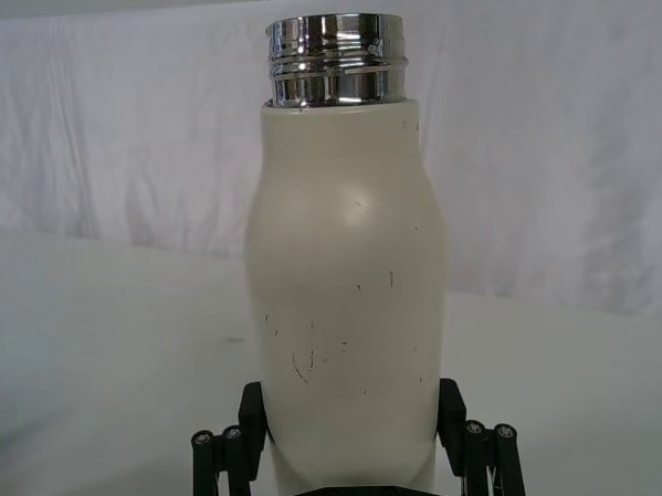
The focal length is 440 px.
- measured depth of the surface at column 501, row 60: 43.8 cm
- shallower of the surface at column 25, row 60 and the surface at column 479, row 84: the surface at column 479, row 84
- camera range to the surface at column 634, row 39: 39.5 cm
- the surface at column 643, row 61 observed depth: 39.7 cm
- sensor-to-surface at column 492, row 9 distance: 42.6 cm
